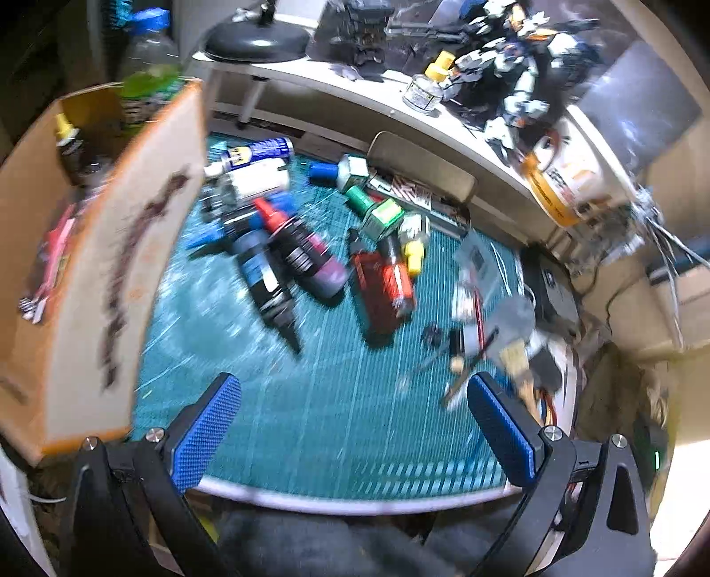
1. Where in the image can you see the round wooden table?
I can't spot any round wooden table.
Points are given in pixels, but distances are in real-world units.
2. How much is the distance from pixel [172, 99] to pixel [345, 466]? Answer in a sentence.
From pixel [172, 99] to pixel [345, 466] it is 40.0 centimeters.
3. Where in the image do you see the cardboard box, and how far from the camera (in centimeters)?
[124, 266], 16.5 centimeters
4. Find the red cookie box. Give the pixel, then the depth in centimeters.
The camera can't see the red cookie box from here.
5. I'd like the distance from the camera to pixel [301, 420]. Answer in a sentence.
Along the camera's viewing axis, pixel [301, 420] is 26.3 centimeters out.
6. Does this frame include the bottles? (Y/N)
Y
